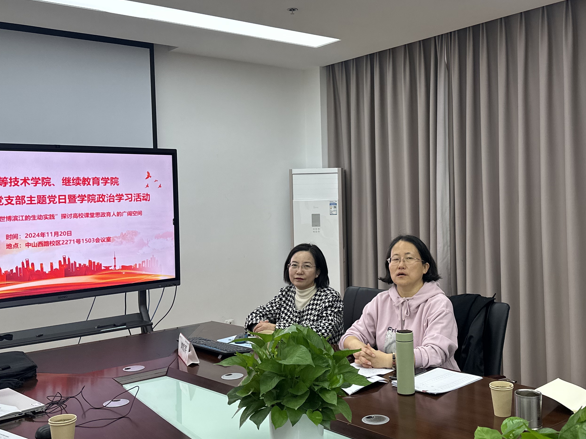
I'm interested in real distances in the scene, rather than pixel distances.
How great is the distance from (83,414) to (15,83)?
3.11 meters

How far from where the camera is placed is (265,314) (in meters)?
3.46

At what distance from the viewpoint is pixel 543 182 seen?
3983mm

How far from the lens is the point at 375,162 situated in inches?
210

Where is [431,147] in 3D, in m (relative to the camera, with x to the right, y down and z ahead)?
(1.09, -0.56, 4.78)

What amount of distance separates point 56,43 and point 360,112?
245cm

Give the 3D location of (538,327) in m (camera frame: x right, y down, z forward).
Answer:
(1.69, 0.74, 4.17)

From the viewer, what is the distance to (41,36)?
4.50m

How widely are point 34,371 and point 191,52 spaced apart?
10.8 ft

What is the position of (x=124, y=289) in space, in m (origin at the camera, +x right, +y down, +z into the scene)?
(-0.90, 0.37, 3.46)

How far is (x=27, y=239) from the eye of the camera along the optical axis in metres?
3.21

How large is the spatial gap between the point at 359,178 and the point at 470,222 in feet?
4.17

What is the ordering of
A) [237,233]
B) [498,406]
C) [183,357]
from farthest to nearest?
[237,233] → [183,357] → [498,406]

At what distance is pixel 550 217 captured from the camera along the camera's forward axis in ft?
13.0

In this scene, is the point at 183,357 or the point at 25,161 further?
the point at 25,161

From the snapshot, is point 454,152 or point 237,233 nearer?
point 454,152

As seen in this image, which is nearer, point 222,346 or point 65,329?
point 222,346

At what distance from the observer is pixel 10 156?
3.17 metres

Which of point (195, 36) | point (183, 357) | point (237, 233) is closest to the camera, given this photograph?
point (183, 357)

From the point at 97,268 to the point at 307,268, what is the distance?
3.65ft

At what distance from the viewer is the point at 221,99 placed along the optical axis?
547 centimetres

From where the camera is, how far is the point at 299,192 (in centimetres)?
567

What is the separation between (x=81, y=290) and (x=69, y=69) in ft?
6.54
